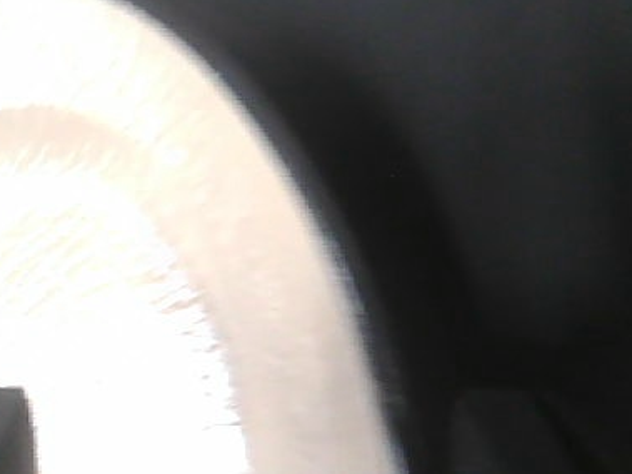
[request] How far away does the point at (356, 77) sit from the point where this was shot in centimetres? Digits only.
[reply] 16.8
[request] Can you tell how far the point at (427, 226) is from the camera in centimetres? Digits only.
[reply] 16.0
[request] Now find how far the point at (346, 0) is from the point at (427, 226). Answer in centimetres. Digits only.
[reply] 4.9
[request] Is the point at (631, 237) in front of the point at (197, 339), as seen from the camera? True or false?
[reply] True
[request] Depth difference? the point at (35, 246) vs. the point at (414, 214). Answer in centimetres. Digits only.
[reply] 3.2
